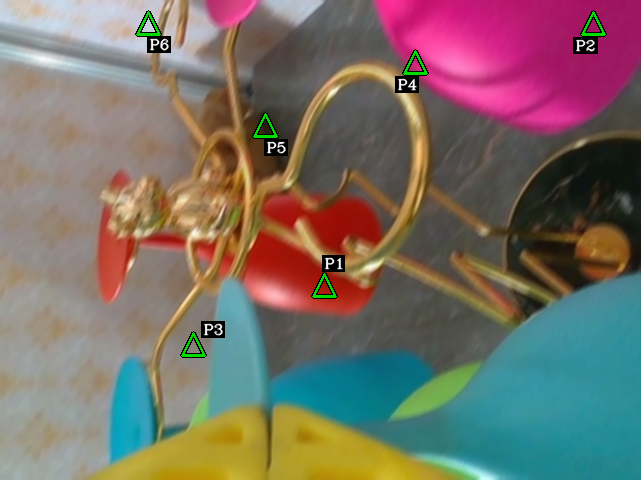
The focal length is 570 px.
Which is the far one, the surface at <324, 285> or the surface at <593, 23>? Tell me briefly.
The surface at <324, 285> is farther.
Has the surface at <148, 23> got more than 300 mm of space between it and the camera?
yep
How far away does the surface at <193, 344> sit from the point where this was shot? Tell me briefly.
The depth is 865 mm.
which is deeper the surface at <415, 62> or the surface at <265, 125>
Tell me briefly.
Farther: the surface at <265, 125>
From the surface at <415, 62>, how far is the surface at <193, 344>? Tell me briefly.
That's roughly 714 mm.
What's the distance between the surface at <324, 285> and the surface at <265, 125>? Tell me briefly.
approx 537 mm
